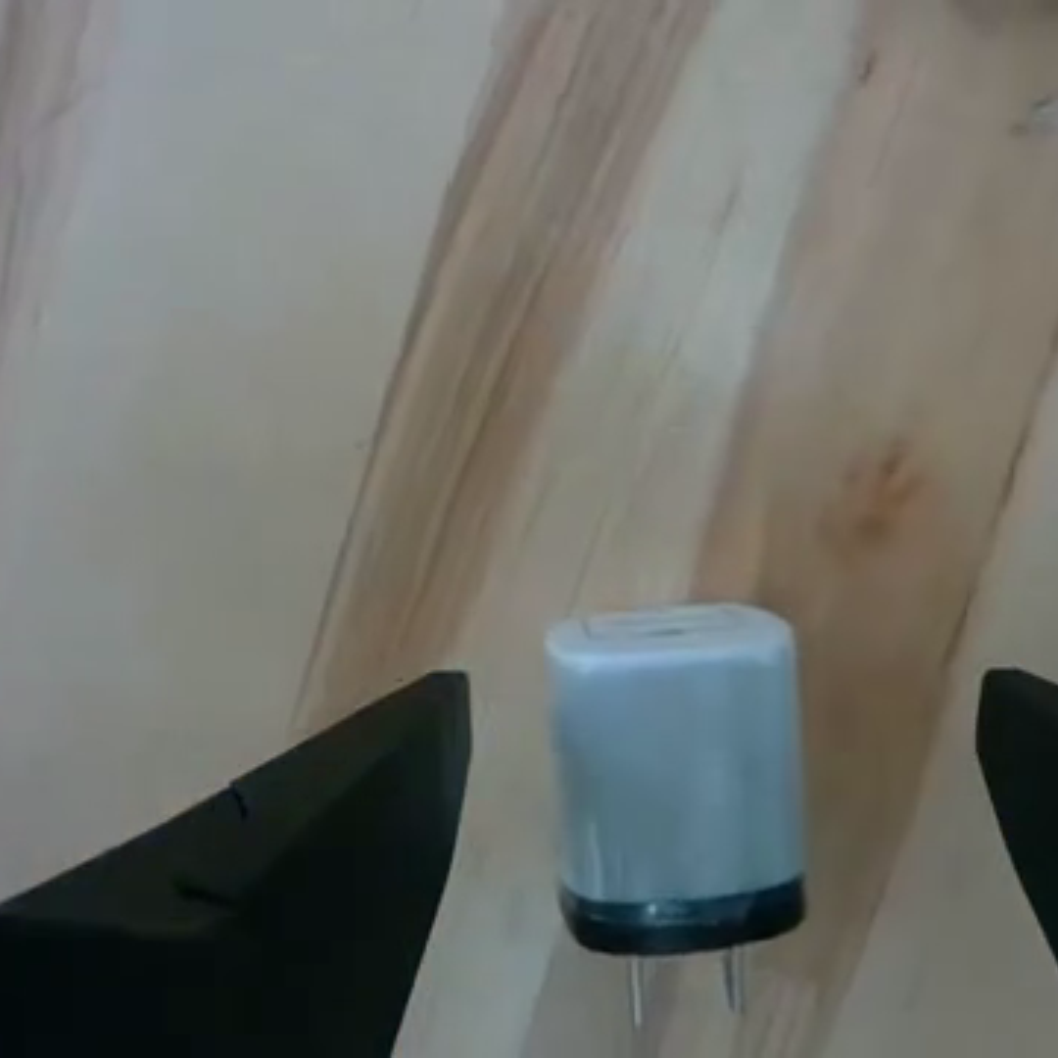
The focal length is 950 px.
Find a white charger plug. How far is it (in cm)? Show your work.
Pixel: (677, 771)
Endpoints: (563, 818), (804, 804)
Apparent span = sqrt((804 - 563)**2 + (818 - 804)**2) = 241 px
Real span ~ 2.7 cm
Distance from the camera = focal length * real span / apparent span = 950 * 2.7 / 241 = 10.6 cm
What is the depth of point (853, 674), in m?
0.133
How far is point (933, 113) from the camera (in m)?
0.125
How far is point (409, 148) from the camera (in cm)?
12.0
